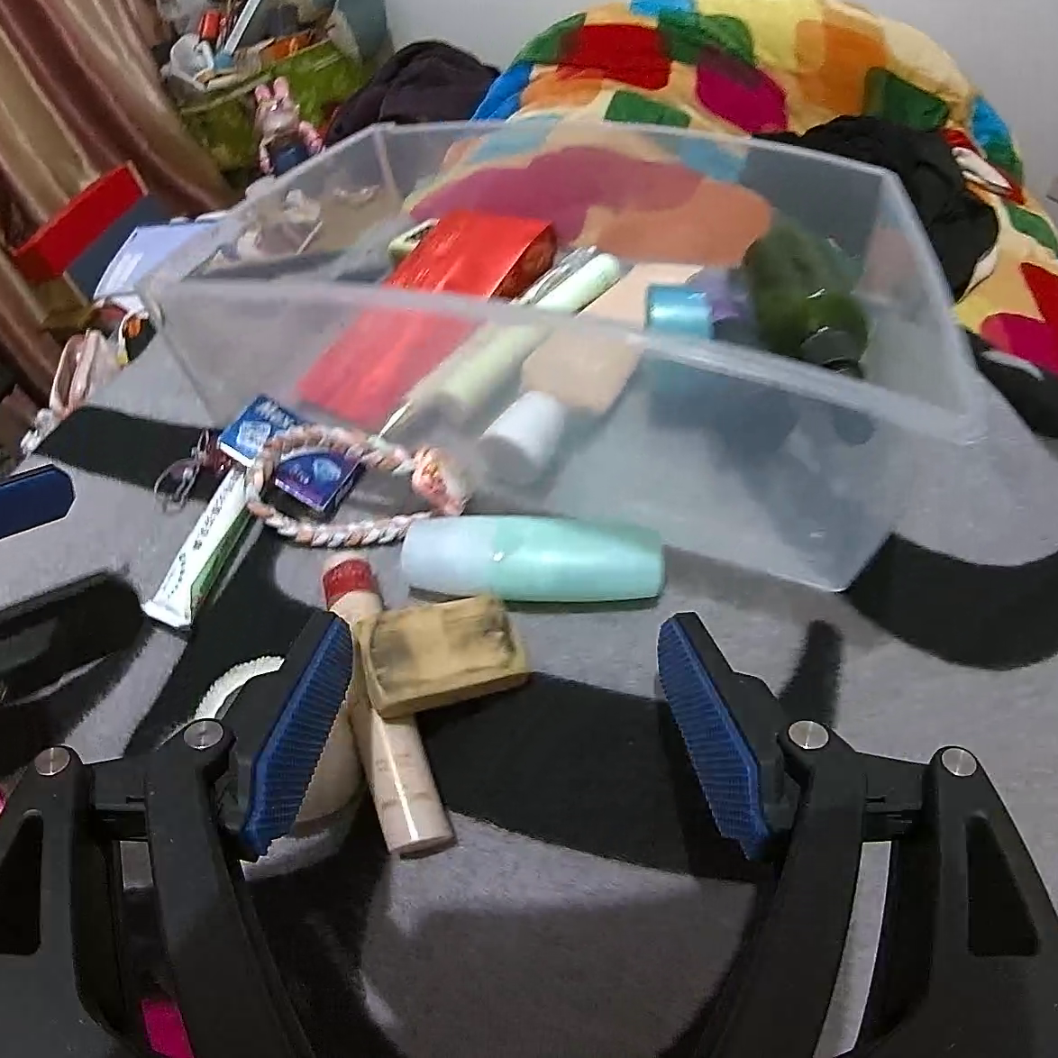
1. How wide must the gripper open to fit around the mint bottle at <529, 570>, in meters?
I'd estimate 0.024 m.
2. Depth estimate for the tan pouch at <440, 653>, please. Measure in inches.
Depth: 4.9 in.
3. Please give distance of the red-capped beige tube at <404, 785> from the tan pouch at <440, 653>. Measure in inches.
Straight line: 1.3 in.
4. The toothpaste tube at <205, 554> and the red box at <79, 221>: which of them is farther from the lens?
It's the red box.
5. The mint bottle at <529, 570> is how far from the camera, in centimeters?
Looks like 14.6 cm.
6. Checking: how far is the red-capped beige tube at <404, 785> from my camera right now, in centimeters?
Roughly 10.9 cm from the viewpoint.
